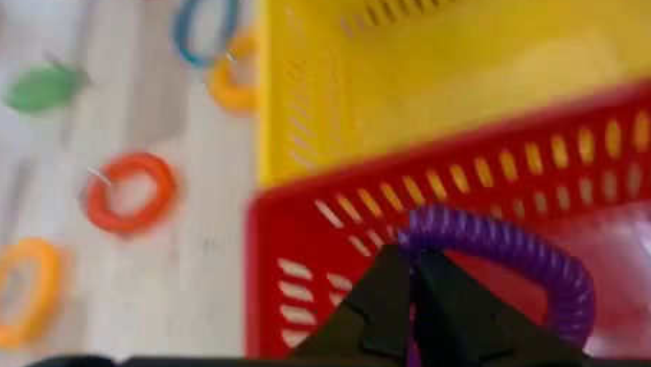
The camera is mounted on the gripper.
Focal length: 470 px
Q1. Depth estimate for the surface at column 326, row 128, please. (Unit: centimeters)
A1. 18.5 centimeters.

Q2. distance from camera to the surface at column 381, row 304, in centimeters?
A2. 7.3 centimeters.

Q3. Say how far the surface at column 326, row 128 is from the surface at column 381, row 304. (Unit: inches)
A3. 4.7 inches.

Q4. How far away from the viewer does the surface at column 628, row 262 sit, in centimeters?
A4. 14.0 centimeters.

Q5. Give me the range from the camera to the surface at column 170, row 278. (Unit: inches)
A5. 8.8 inches.

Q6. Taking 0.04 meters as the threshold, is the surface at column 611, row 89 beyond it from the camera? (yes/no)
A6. Yes.

